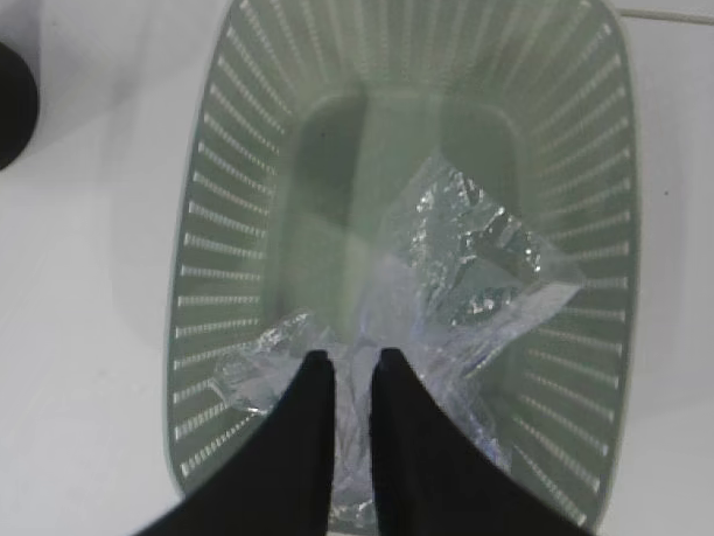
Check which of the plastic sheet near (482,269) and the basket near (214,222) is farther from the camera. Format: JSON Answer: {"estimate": "plastic sheet"}
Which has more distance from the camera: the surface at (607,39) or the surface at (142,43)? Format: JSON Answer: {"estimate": "surface at (142,43)"}
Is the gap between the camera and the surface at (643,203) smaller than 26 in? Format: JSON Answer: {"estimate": true}
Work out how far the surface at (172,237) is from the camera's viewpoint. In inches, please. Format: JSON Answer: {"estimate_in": 11.6}
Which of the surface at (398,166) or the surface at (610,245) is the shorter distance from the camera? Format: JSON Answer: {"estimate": "surface at (610,245)"}
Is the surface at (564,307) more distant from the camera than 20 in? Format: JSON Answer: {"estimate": false}
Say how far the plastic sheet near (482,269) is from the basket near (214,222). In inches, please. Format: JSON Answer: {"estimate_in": 5.0}
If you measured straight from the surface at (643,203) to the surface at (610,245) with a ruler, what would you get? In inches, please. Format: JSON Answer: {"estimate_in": 3.3}
